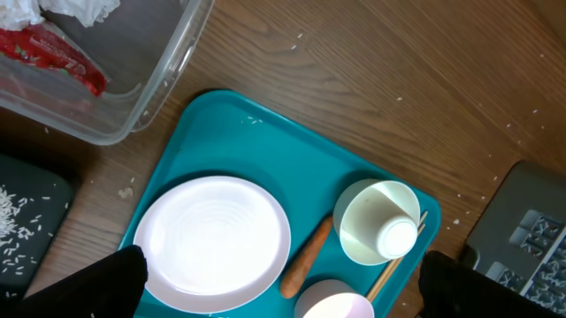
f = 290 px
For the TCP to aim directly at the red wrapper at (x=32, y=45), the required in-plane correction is 8.4 inches left and 2.1 inches up.
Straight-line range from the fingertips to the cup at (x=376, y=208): 11.0 inches.
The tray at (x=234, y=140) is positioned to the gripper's left.
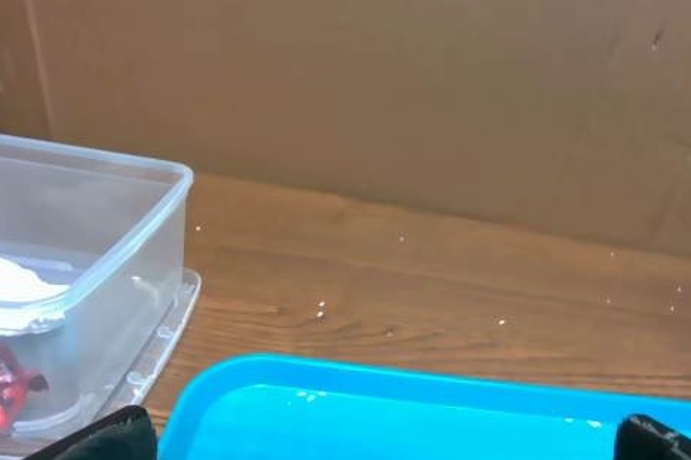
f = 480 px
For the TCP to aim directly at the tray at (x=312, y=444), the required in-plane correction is 1.8 inches left and 5.9 inches down.
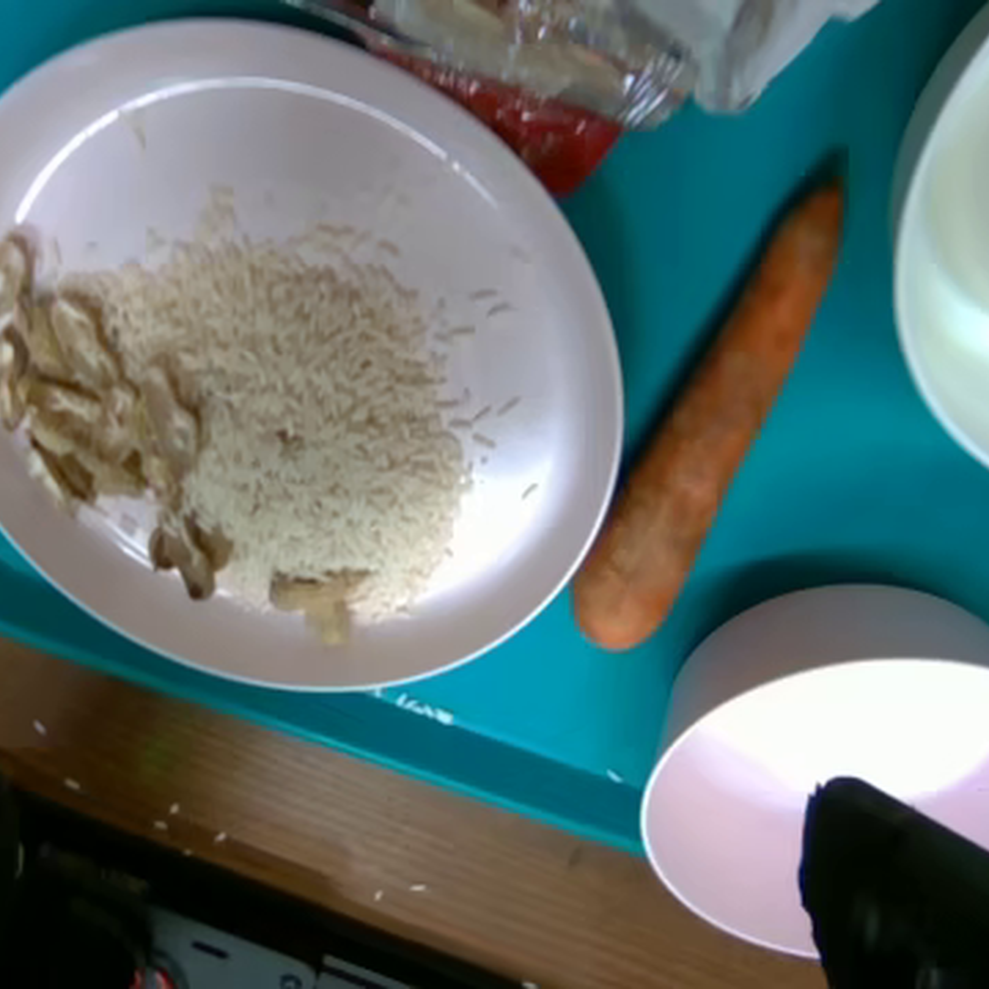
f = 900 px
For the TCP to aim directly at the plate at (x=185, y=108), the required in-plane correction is 2.1 inches left and 2.4 inches up.
